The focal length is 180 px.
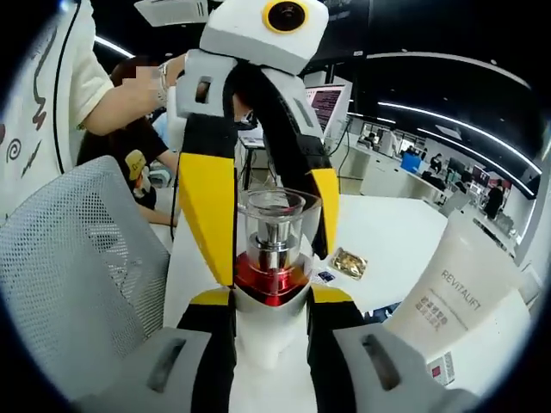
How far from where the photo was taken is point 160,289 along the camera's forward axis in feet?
0.635

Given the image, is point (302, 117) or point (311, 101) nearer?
point (302, 117)

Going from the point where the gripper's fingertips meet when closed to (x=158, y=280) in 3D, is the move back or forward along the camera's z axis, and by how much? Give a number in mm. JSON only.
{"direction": "forward", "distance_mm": 73}

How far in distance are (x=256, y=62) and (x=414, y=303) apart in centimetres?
17.6

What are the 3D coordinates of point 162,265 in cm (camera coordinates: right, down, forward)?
(-16.2, 8.6, 22.3)

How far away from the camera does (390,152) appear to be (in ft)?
12.131

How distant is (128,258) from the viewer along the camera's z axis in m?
0.170

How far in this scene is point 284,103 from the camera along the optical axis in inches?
4.03

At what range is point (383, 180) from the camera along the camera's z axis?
2328mm

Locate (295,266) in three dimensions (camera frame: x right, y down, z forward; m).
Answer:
(0.010, 0.026, 0.077)

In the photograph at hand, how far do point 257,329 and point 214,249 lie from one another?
0.065 m

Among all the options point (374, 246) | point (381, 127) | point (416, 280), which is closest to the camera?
point (416, 280)

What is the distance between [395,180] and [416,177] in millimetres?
331

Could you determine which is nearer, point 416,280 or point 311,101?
point 416,280

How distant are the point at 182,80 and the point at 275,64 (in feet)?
0.222

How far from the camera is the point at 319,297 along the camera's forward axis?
8.7 centimetres

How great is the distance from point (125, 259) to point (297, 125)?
237 millimetres

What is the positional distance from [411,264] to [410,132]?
554.4 cm

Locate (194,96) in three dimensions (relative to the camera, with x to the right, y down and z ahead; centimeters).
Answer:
(-3.6, -5.1, 6.8)

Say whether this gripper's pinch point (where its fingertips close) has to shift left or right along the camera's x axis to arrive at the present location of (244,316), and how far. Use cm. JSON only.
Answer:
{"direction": "left", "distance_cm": 2.7}

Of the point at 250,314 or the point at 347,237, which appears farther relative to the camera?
the point at 347,237

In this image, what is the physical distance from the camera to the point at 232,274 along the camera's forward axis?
2.37 inches

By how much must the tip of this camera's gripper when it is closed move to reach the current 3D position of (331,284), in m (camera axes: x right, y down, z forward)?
(0.078, 0.061, 0.117)

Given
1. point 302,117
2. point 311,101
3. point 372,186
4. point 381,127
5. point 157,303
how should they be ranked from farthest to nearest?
point 381,127 > point 372,186 > point 311,101 > point 157,303 > point 302,117

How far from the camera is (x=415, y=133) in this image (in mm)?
3680

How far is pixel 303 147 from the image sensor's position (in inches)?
3.80

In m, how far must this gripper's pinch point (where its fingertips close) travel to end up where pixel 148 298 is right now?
0.185
